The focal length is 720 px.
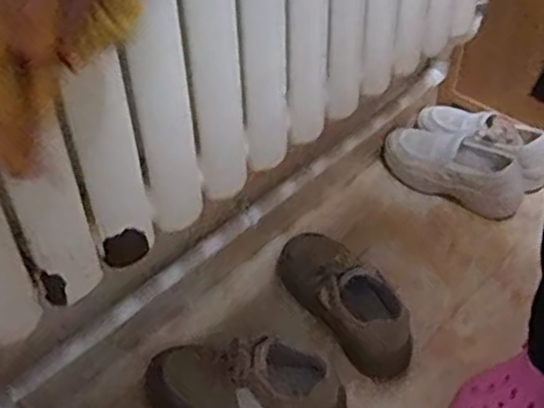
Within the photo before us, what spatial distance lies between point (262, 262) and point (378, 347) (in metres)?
0.238

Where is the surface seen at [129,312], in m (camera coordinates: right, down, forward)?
(-0.178, 0.135, 0.903)

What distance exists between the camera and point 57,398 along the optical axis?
0.917 meters

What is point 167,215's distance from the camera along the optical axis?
0.753 meters

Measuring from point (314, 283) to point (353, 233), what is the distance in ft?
0.575

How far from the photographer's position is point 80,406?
0.918 metres

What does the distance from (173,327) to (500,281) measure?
48.2cm

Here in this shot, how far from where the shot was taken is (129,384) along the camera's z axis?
950 millimetres

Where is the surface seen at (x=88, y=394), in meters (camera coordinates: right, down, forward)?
(-0.235, 0.245, 0.929)

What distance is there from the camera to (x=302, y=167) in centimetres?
104.6

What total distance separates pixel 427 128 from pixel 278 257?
0.366 metres

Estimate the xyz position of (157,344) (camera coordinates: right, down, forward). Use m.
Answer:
(-0.158, 0.194, 0.992)

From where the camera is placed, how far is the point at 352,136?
1096 millimetres

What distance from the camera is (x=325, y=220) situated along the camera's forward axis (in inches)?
45.25

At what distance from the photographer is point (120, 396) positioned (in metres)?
0.937

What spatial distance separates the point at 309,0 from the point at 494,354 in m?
0.527

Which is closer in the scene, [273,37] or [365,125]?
[273,37]

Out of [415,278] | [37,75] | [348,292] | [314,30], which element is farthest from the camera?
[415,278]

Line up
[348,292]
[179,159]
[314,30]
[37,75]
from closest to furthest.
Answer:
[37,75]
[179,159]
[314,30]
[348,292]

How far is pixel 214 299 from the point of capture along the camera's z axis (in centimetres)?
104.1

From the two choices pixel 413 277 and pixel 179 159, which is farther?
pixel 413 277

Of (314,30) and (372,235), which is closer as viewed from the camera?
(314,30)

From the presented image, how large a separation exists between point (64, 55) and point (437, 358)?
652 mm
